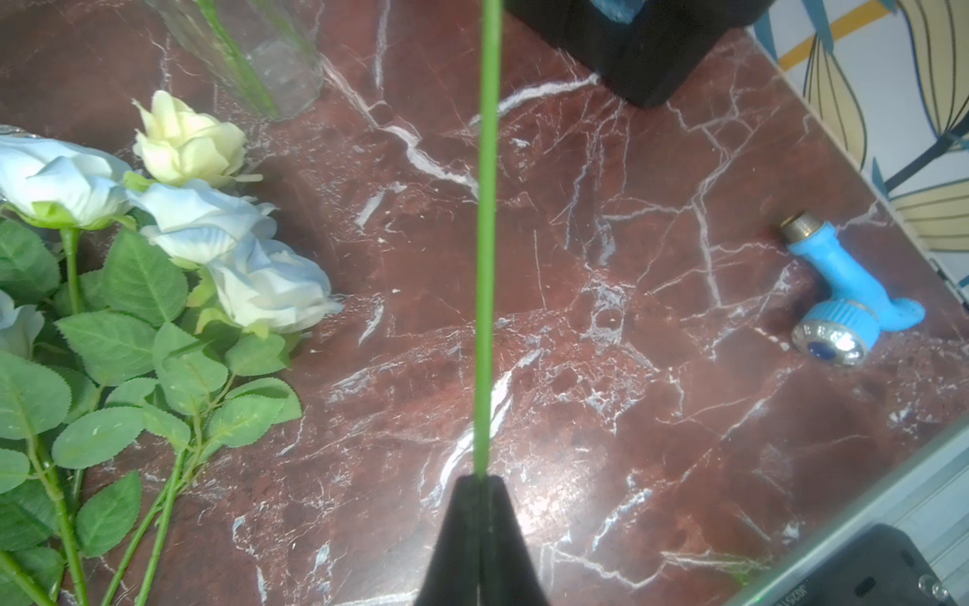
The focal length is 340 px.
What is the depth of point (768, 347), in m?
0.262
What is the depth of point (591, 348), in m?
0.262
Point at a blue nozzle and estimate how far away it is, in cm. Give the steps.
Position in the image: (843, 324)
Edge pixels: (794, 337), (859, 264)
Apparent size = √((859 − 794)² + (337 − 264)²) = 98 px
Actual size ≈ 6.7 cm
Depth = focal length × actual size / apparent size = 340 × 6.7 / 98 = 23.2 cm
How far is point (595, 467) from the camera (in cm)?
24.9
